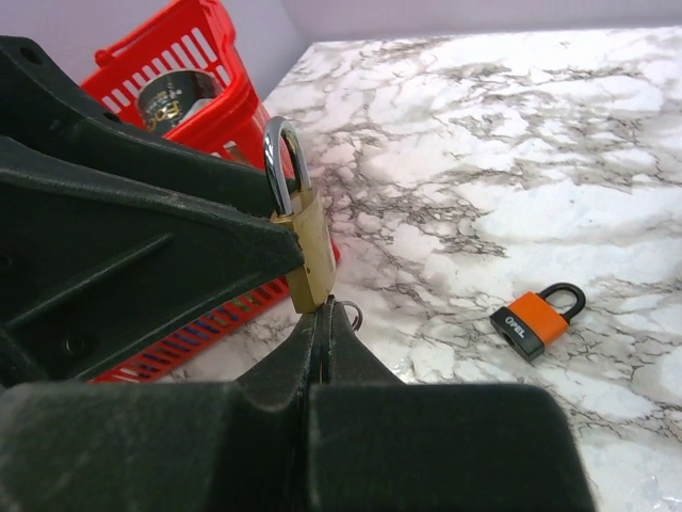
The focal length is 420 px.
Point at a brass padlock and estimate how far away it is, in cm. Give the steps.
Location: (299, 212)
Edges: (272, 119), (320, 304)
Span in the image = sqrt((320 - 272)^2 + (304 - 119)^2) = 191 px
Physical span: about 5.8 cm
Depth = focal length * physical span / span in the image = 420 * 5.8 / 191 = 12.8 cm
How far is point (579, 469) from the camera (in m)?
0.030
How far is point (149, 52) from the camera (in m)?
0.505
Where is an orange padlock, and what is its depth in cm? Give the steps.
Location: (529, 324)
Edges: (524, 295), (561, 334)
Span in the image = sqrt((561 - 524)^2 + (334 - 295)^2) = 54 px
Physical span: about 4.0 cm
Depth = focal length * physical span / span in the image = 420 * 4.0 / 54 = 31.1 cm
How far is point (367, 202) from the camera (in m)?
0.517
